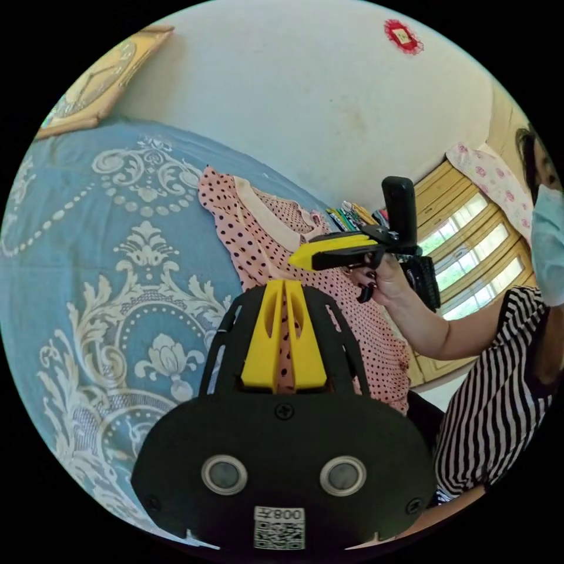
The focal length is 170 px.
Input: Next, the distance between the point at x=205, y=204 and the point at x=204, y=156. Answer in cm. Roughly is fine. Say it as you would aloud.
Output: Twenty-two centimetres.
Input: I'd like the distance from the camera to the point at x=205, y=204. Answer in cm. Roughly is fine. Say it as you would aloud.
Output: Twenty-two centimetres.
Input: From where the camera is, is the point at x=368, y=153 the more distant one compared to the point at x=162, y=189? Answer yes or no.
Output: Yes.
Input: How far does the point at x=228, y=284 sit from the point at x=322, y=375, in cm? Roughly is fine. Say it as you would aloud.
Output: Sixteen centimetres.
